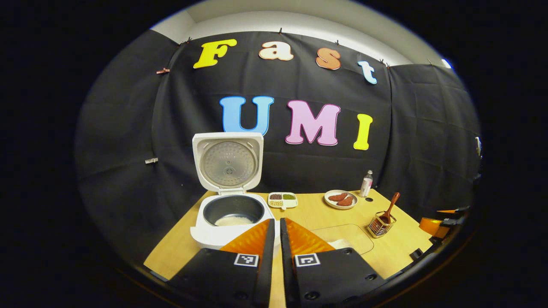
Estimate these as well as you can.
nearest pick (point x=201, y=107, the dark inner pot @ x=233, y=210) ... The dark inner pot @ x=233, y=210
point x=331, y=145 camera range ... 83 centimeters
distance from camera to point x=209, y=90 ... 71 centimeters
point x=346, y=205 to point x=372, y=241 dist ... 31 centimeters
